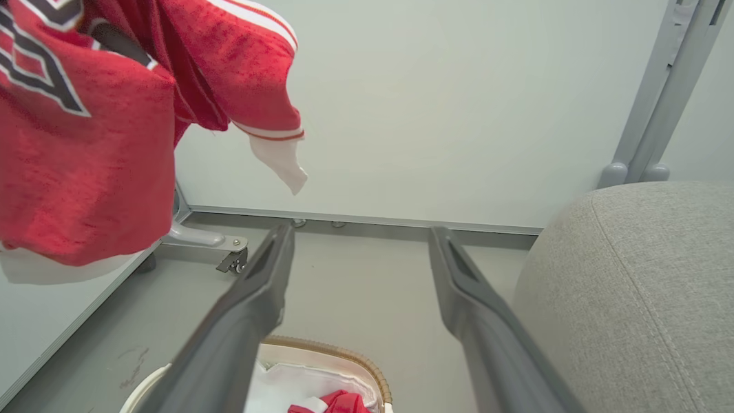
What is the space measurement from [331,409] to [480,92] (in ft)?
1.77

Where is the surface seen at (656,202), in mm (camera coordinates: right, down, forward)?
(283, -4, 335)

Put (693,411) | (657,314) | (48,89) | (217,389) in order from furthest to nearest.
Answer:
(657,314) > (693,411) > (48,89) > (217,389)

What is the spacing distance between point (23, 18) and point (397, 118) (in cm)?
55.6

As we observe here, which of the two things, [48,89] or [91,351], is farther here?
[91,351]

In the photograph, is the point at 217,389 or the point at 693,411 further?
the point at 693,411

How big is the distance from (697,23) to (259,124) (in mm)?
653

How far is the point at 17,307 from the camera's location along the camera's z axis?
468 millimetres

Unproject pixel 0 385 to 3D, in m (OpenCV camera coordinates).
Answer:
(-0.550, 0.270, 0.445)

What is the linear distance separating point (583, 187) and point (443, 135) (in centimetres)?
28.3

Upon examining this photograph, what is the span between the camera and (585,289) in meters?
0.31

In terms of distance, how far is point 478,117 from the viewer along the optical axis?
0.61 m

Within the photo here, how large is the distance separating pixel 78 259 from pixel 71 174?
4.8cm

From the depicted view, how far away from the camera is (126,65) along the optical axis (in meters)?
0.14

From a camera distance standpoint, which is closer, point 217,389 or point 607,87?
point 217,389

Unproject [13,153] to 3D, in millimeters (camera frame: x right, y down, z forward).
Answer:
(-165, -25, 142)

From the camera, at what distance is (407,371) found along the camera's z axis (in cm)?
55.5

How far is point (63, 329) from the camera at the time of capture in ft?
1.76

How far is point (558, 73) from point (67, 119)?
0.63m

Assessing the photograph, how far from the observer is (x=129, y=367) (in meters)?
0.58

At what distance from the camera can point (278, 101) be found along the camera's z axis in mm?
168

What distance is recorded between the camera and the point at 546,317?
0.36 m

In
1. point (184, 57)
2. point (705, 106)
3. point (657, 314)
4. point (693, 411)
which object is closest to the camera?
point (184, 57)
